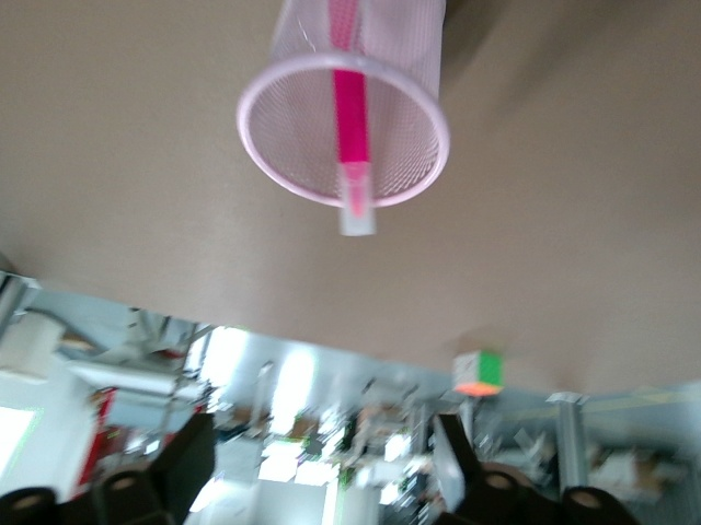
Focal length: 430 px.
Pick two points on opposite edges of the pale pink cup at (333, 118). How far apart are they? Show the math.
Physical span ≈ 7.6 cm
Endpoints: (237, 118), (445, 118)
Span in pixels = 445 - 237 = 208 px
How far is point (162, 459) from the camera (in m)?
0.12
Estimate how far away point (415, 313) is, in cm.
59.5
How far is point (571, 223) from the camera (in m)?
0.36
